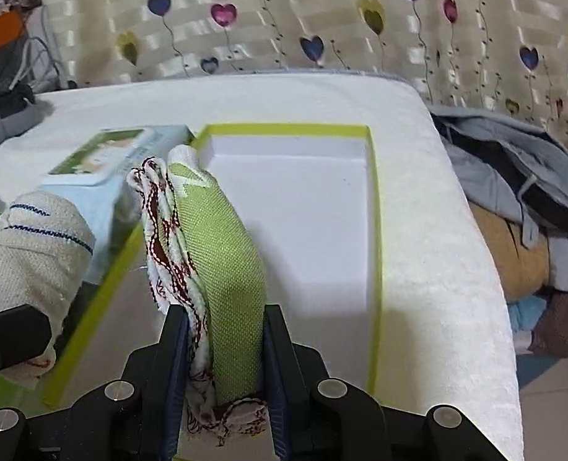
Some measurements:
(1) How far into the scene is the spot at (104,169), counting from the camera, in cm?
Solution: About 23.7 cm.
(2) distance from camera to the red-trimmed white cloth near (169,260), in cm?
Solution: About 12.0 cm.
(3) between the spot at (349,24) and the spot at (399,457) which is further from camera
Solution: The spot at (349,24).
